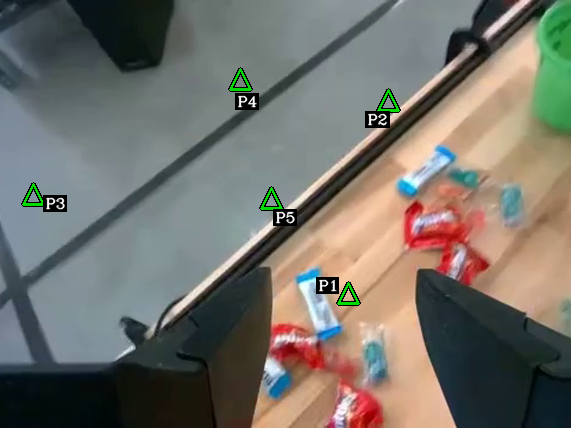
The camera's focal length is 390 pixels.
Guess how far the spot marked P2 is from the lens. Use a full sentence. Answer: The spot marked P2 sits 1.74 metres from the camera.
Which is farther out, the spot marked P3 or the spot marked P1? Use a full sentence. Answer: Between the spot marked P3 and the spot marked P1, the more distant from the lens is the spot marked P3.
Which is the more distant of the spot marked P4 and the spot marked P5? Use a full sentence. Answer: Between the spot marked P4 and the spot marked P5, the more distant from the lens is the spot marked P4.
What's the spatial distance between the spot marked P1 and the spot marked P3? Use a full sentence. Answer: The estimated distance from the spot marked P3 to the spot marked P1 is 2.03 metres.
